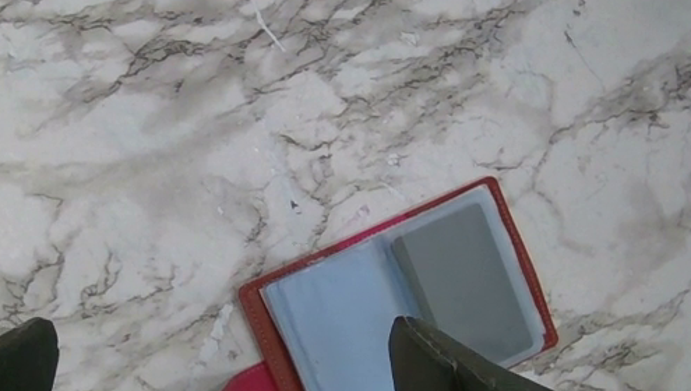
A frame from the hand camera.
### how far away is the spot at 288,97 from the camera in this shot
32.6 cm

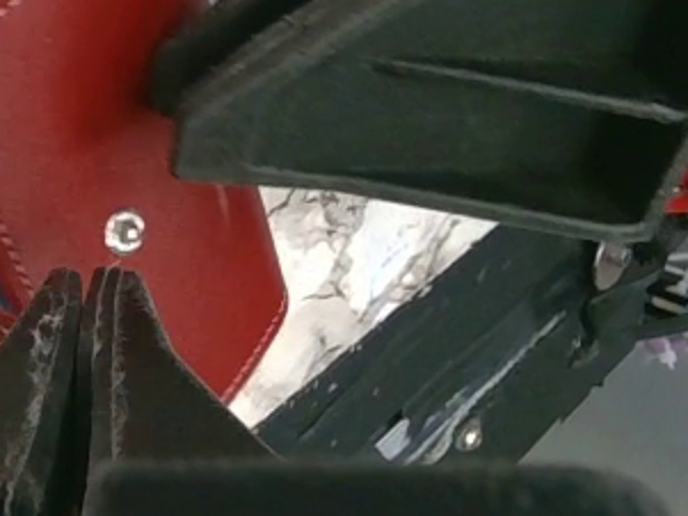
### how far away is the spot at 398,71 from the camera in this shot
15.8 cm

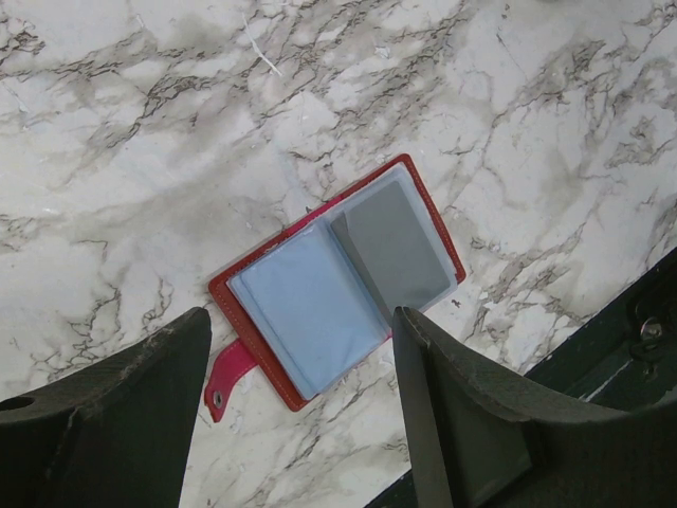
### how far away is the spot at 305,364 from the camera in this shot
28.8 cm

